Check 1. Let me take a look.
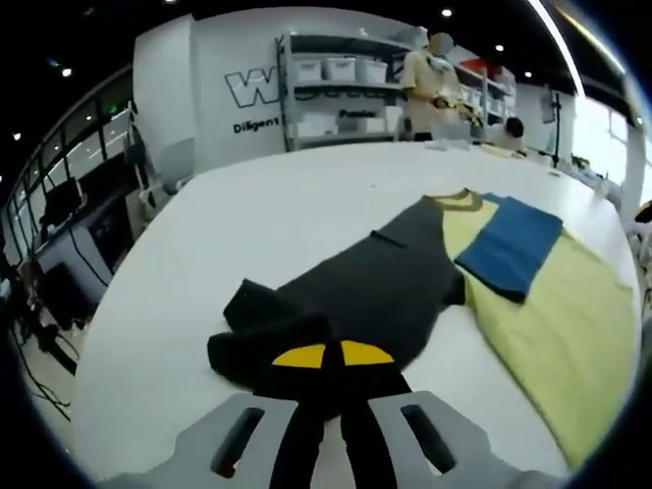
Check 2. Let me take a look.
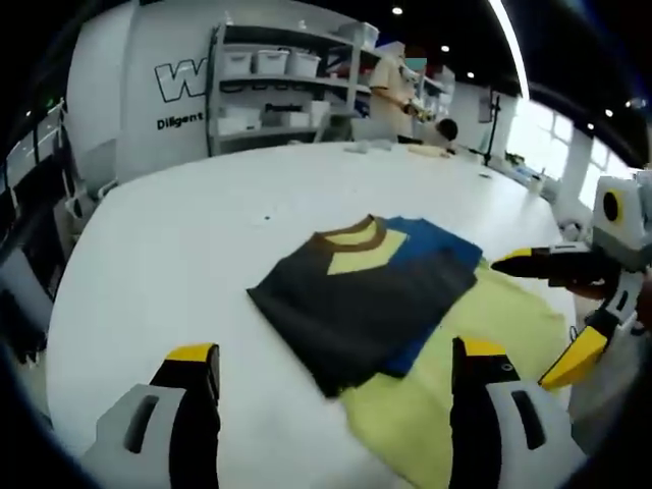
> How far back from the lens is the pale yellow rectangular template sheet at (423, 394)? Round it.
15 centimeters
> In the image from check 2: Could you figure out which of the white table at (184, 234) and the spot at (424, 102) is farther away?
the spot at (424, 102)
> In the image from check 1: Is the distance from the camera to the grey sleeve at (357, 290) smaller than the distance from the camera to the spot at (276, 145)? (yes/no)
yes
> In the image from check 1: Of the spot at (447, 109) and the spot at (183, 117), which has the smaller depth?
the spot at (447, 109)
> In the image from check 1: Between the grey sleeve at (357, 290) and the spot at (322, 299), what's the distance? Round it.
3 centimeters
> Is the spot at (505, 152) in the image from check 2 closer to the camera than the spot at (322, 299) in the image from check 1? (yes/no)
no
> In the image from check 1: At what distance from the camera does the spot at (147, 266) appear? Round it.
23 centimeters
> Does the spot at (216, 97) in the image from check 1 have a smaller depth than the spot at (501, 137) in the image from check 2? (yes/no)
yes
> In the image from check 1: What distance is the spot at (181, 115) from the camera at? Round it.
145 centimeters
